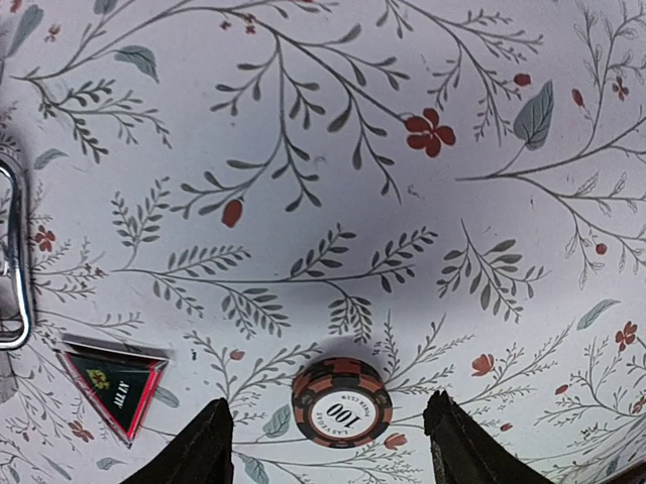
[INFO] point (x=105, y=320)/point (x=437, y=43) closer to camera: point (x=437, y=43)
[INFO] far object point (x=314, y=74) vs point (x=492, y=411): point (x=492, y=411)
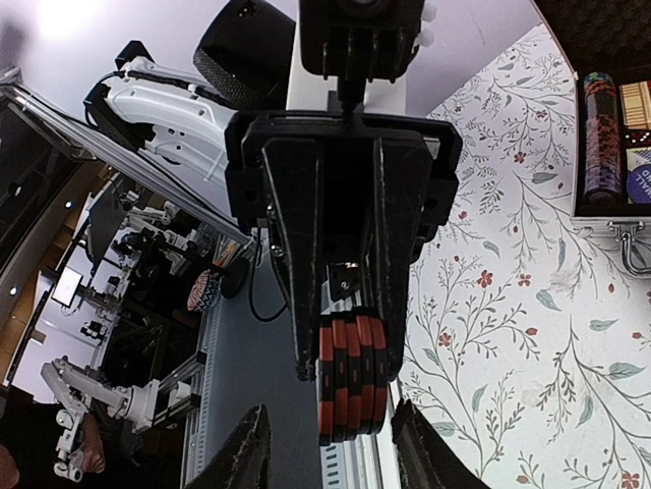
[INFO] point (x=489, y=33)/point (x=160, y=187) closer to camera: point (x=489, y=33)
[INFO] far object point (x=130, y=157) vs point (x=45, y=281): point (x=45, y=281)
